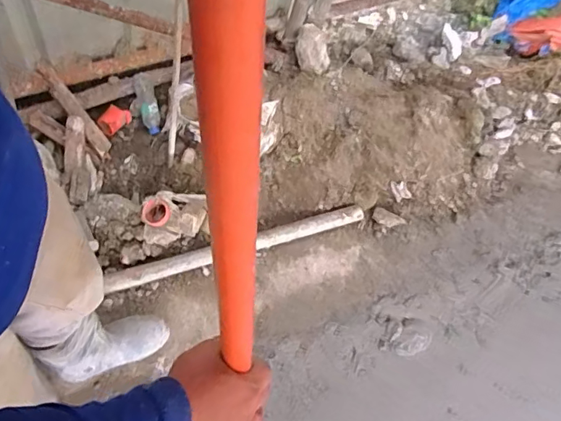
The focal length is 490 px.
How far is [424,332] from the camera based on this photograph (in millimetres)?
1483

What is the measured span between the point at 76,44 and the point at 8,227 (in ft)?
4.06

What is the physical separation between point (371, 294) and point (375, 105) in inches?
22.99

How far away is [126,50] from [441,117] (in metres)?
1.02

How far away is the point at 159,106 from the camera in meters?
1.51

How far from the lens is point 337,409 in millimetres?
1377

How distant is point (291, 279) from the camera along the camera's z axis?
1.49 metres

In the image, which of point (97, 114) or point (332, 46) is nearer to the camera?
point (97, 114)

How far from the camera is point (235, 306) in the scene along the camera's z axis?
1.329 ft

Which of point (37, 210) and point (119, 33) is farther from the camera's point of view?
point (119, 33)

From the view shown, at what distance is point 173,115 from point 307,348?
0.79 meters

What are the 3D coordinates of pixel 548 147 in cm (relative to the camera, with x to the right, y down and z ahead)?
(89.7, -22.0, 183.7)

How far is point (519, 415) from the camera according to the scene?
4.776 ft

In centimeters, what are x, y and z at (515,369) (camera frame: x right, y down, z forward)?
(63.9, 44.1, 150.5)

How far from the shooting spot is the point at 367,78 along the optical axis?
1709 millimetres

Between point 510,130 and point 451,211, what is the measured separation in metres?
0.39

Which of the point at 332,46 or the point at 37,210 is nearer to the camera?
the point at 37,210

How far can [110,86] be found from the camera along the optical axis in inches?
58.01

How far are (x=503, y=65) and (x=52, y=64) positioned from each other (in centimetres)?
154.8

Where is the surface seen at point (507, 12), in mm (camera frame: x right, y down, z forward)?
(816, -731, 1927)

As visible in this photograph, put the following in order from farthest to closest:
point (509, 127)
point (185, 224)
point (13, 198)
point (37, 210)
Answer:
point (509, 127)
point (185, 224)
point (37, 210)
point (13, 198)

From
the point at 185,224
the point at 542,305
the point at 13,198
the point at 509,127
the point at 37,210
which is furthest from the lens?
the point at 509,127

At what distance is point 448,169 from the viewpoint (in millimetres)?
1674
